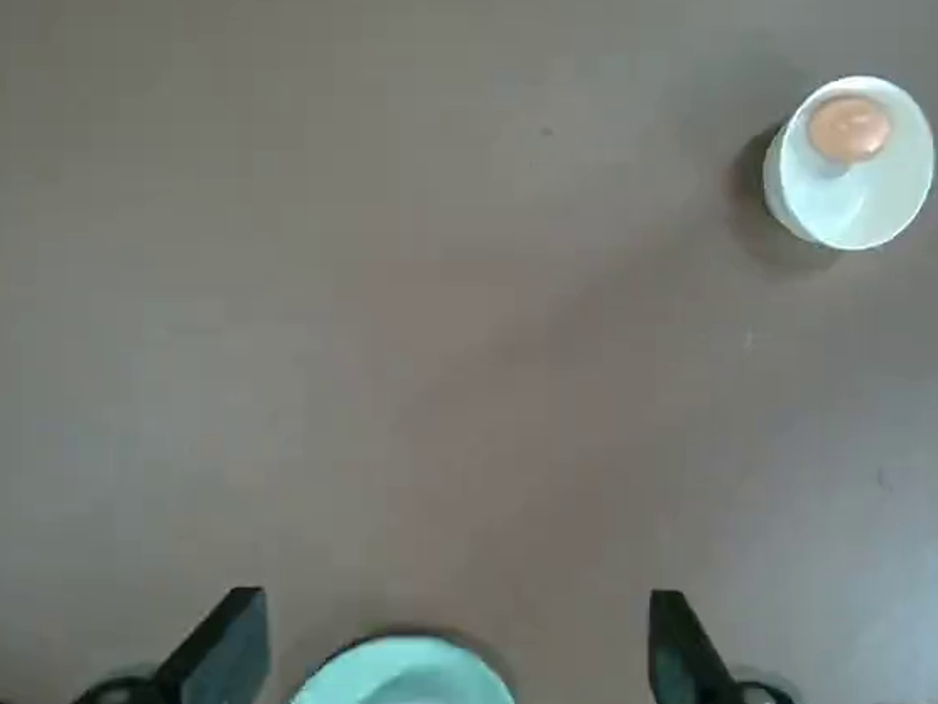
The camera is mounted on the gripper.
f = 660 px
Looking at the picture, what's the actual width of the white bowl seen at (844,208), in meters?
That'd be about 0.114m.
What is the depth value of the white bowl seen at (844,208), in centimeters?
Estimated at 50.2cm.
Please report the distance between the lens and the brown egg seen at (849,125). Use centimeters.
46.7cm.
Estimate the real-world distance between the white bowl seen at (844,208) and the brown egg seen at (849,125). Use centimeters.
I'd say 6.3cm.
